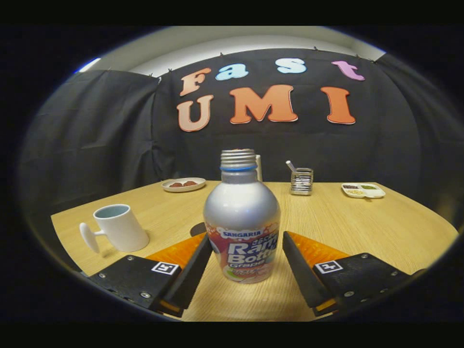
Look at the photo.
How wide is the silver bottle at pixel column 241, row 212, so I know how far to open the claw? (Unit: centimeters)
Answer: roughly 7 centimeters
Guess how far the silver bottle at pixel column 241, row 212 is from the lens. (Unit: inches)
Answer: roughly 5 inches
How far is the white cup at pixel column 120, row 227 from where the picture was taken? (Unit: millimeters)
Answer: roughly 196 millimeters
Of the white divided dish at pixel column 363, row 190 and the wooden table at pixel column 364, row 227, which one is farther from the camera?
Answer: the white divided dish
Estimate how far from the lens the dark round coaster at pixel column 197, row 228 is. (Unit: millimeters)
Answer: roughly 331 millimeters
